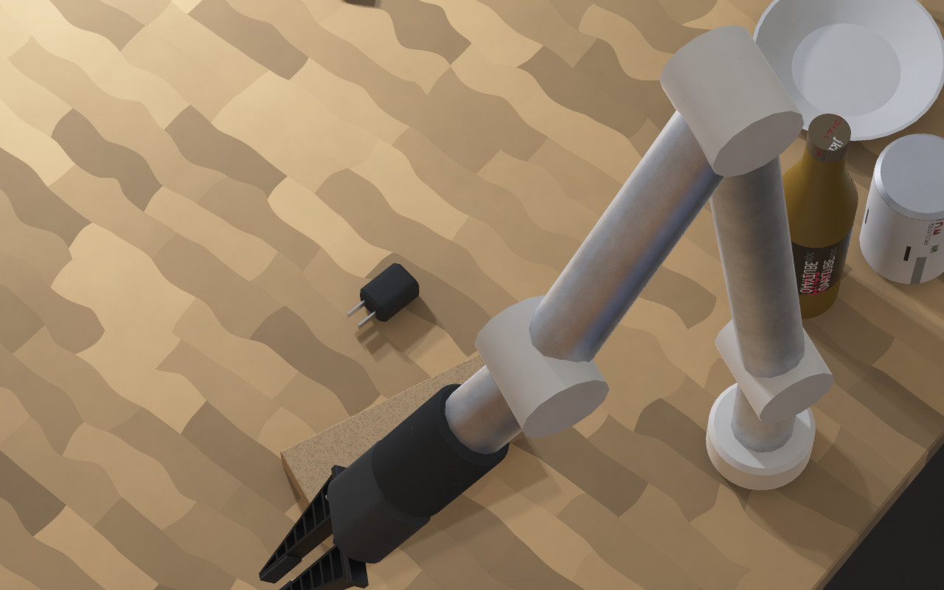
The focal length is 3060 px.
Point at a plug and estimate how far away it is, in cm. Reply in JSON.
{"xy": [387, 294], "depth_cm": 231.6}
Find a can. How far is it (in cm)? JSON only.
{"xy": [906, 211], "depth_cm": 224.9}
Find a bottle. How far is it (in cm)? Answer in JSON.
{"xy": [821, 213], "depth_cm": 219.5}
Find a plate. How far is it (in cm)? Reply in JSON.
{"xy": [855, 60], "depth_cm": 243.1}
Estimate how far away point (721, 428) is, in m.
2.251
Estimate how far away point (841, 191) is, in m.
2.189
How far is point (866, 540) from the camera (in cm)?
307.1
